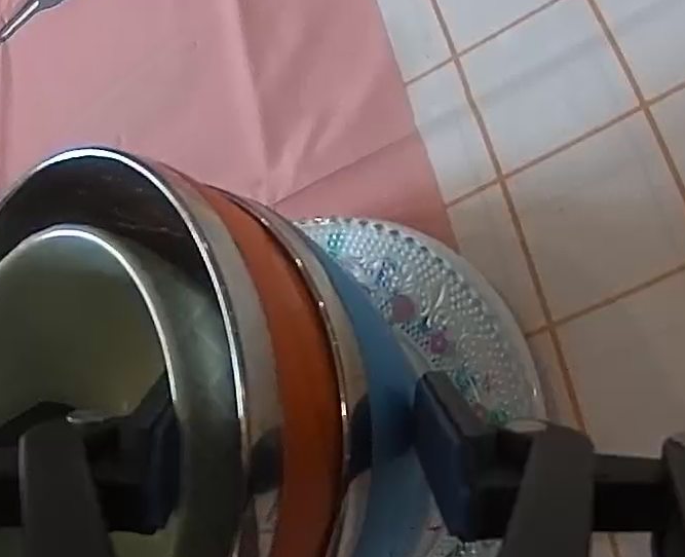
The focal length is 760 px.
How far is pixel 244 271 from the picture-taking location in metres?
0.13

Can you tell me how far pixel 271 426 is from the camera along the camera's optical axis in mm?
116

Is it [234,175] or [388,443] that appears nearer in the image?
[388,443]

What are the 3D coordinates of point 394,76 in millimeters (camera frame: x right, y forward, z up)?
(18, 253, 67)

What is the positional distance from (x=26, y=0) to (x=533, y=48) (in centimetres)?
33.6

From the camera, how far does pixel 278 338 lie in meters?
0.12

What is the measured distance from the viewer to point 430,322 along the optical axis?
21.3 centimetres

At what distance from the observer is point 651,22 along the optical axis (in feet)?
0.67

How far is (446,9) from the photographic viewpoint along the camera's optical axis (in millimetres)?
246

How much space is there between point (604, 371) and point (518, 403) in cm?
2.5

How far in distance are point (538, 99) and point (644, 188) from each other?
44 millimetres

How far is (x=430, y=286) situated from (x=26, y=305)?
0.11m

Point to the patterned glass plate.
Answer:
(455, 296)

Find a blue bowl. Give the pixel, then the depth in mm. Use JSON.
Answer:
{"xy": [373, 368], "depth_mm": 136}

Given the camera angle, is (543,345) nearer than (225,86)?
Yes

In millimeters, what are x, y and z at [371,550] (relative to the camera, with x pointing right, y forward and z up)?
(5, 133, -49)

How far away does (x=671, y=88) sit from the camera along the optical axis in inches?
7.77

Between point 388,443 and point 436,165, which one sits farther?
point 436,165

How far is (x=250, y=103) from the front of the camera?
0.29 m
